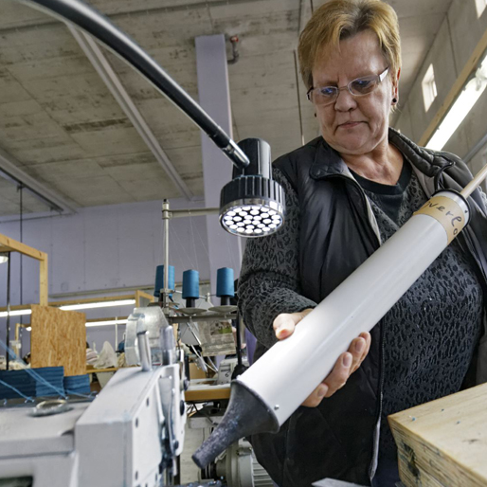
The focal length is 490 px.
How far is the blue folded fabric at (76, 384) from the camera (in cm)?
275.8
